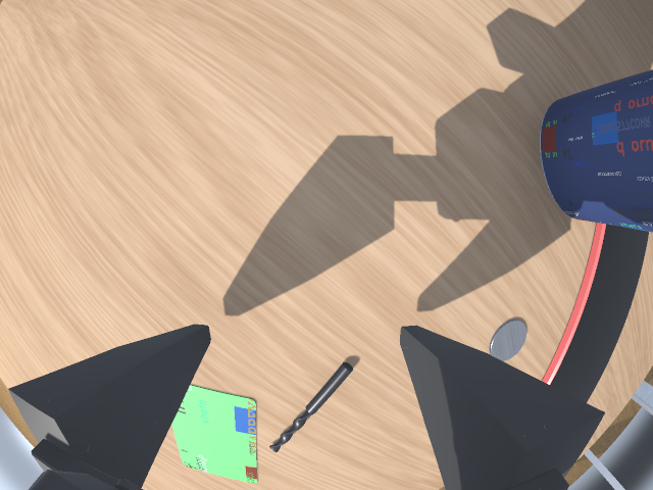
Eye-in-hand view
<question>Guess how far the phone located at (598, 310) is from the lens. (in centimetres) Roughly is fine. Leave out the unit.</question>
<answer>11</answer>
<question>How far is the coin located at (508, 340) from where the picture was taken, in centimetres? Roughly is fine. Leave out the unit.</question>
<answer>12</answer>
<question>Camera distance of the card located at (217, 433), in centimetres? Roughly is fine. Leave out the unit.</question>
<answer>13</answer>
